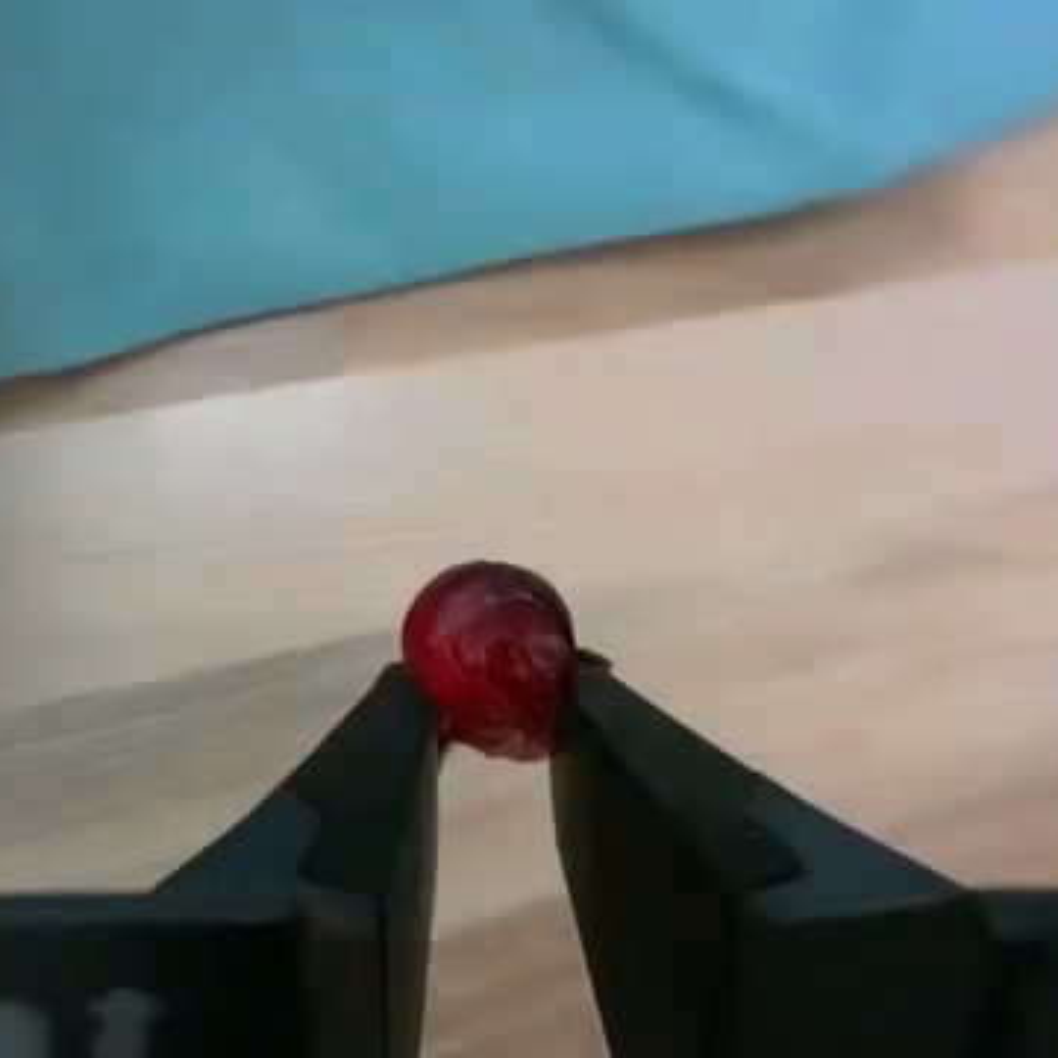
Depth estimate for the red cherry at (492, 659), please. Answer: 97 mm.
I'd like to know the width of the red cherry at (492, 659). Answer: 18 mm.
